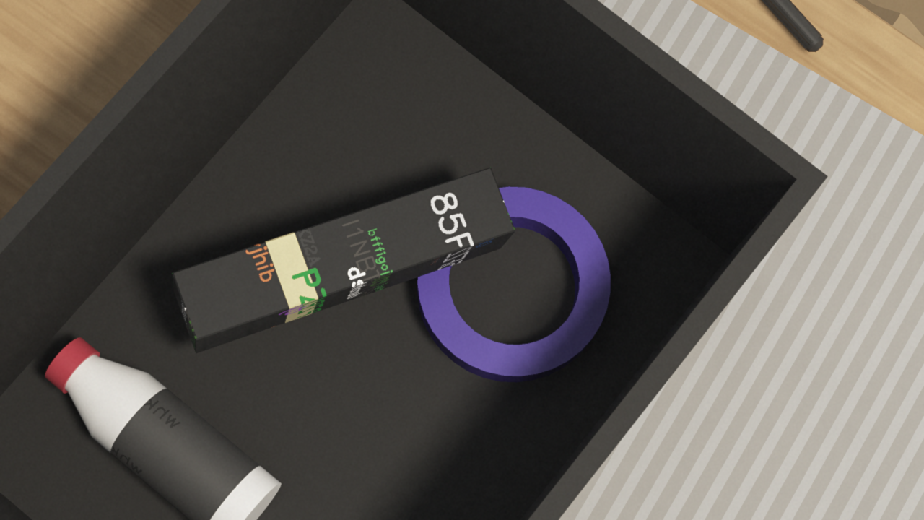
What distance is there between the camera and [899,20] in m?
1.650

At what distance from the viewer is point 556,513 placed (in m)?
0.755

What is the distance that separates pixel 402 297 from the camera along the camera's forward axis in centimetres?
94.6

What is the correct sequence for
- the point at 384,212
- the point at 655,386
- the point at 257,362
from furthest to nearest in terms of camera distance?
the point at 257,362, the point at 384,212, the point at 655,386

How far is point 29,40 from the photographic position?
3.207 feet

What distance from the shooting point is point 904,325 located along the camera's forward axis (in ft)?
3.139

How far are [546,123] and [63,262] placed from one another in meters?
0.301

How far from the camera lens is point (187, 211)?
952mm

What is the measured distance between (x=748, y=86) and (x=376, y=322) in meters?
0.273

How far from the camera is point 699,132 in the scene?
83.3 cm

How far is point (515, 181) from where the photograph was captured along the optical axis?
964 millimetres

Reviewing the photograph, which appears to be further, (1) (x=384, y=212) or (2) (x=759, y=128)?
(1) (x=384, y=212)

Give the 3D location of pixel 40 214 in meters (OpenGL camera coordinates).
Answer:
(-0.207, 0.022, -0.783)

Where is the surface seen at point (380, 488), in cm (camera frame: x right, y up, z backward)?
(-4.7, -13.2, -92.0)

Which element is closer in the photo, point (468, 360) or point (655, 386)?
point (655, 386)

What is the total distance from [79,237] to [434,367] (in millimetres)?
219

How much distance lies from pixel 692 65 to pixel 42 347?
426 mm
